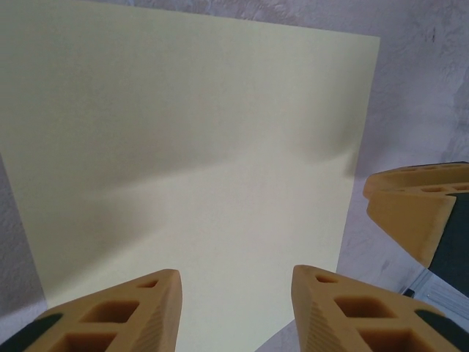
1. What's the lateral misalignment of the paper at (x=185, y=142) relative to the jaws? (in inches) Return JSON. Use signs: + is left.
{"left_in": 0.7}
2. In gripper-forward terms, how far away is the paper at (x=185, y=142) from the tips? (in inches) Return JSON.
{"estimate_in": 1.2}
